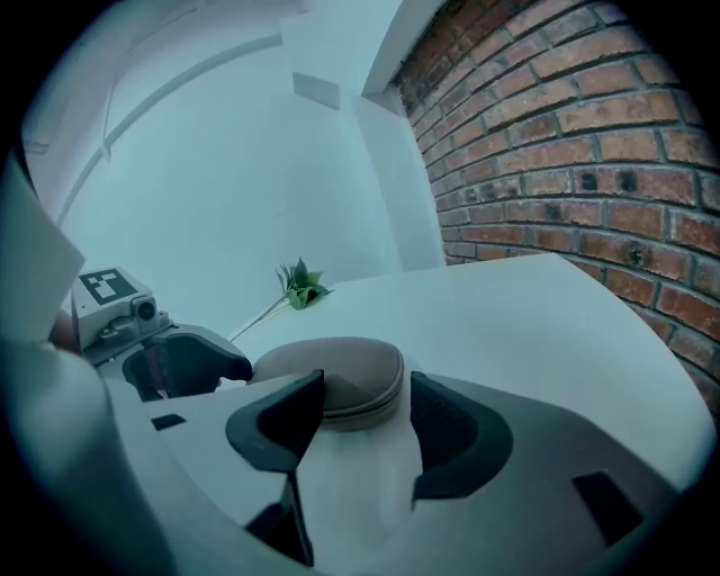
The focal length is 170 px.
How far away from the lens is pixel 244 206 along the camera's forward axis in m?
0.597

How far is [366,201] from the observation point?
695 millimetres

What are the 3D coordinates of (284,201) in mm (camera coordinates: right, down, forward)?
(-324, -362, 631)

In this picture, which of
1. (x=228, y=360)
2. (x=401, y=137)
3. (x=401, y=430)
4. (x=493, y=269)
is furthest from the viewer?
(x=401, y=137)

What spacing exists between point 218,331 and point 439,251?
111.5 centimetres

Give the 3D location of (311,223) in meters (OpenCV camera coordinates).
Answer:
(-0.213, -0.275, 0.677)

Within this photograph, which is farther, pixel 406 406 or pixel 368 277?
pixel 368 277

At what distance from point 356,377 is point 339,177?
76.5cm

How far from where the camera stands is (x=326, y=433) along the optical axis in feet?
0.396

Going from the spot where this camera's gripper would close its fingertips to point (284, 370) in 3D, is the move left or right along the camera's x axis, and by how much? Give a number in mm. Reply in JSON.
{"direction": "left", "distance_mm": 53}

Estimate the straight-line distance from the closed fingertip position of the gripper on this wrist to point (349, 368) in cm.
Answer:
0.8

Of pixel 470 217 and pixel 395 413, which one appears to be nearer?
pixel 395 413

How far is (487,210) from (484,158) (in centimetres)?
14.4

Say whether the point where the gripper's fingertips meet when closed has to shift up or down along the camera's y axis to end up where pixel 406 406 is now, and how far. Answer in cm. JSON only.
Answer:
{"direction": "down", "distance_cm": 4.4}

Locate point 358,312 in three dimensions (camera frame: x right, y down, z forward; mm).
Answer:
(-6, 44, 309)

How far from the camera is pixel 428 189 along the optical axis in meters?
0.582

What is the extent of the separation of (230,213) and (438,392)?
0.878 m

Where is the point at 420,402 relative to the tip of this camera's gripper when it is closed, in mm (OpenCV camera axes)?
(39, 10, -25)

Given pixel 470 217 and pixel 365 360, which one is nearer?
pixel 365 360

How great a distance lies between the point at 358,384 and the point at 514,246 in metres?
0.498

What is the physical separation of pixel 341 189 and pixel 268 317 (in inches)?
22.87

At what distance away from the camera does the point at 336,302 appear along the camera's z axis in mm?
389

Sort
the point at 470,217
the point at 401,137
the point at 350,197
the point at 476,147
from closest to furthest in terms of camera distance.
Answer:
1. the point at 476,147
2. the point at 470,217
3. the point at 401,137
4. the point at 350,197

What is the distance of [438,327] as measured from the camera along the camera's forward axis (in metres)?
0.200

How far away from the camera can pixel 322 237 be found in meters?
0.702

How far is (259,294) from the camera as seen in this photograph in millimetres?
705

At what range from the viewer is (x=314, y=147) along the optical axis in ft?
1.941
